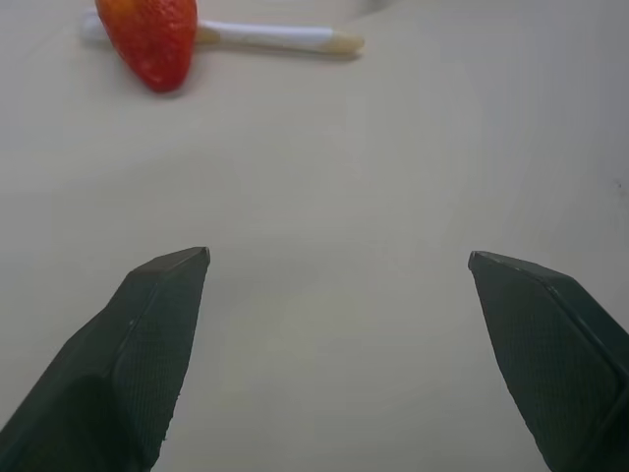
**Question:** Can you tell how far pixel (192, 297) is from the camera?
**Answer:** 88 mm

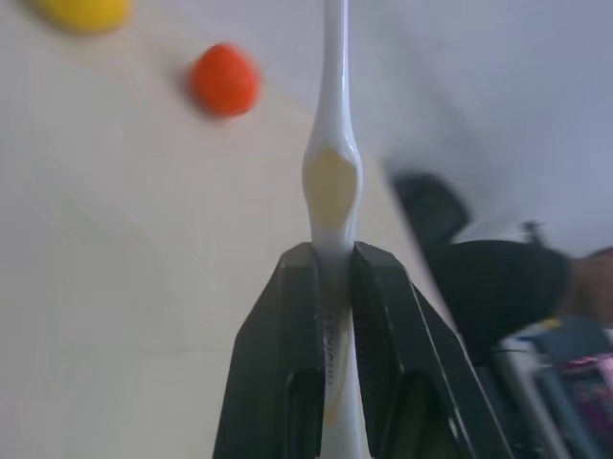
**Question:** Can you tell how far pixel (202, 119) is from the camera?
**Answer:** 388 mm

